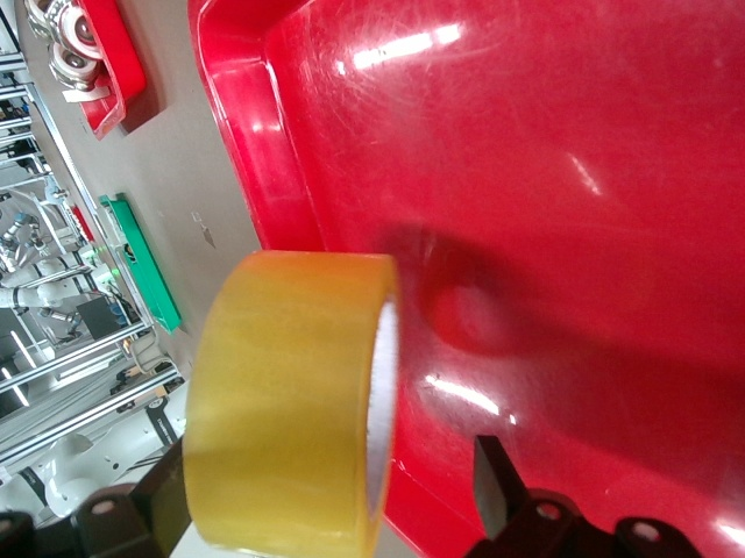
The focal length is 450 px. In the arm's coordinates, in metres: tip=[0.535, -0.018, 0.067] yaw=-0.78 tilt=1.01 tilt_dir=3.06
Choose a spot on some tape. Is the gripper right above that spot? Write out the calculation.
Tape: at (291, 407)
Where the gripper would land: (471, 351)
Error right in the image ≈ 0.007 m, ignoring height (the point only appears left of the landing spot because of the viewpoint)
Error up in the image ≈ 0.049 m, ignoring height (the point only appears below the landing spot because of the viewpoint)
Image right, in the arm's axes = (cos(yaw), sin(yaw)) = (cos(-0.78), sin(-0.78)) = (0.711, -0.703)
Image up, in the arm's axes = (-sin(yaw), cos(yaw)) = (0.703, 0.711)
Move = error right × image right + error up × image up = 0.007 × (0.711, -0.703) + 0.049 × (0.703, 0.711) = (0.039, 0.030) m
Goal = tip + move = (0.535, -0.018) + (0.039, 0.030) = (0.574, 0.012) m
Length of the move = √(0.039² + 0.030²) = 0.049 m
Lined up (within 0.02 m)? 0.049 ≥ 0.02, so no
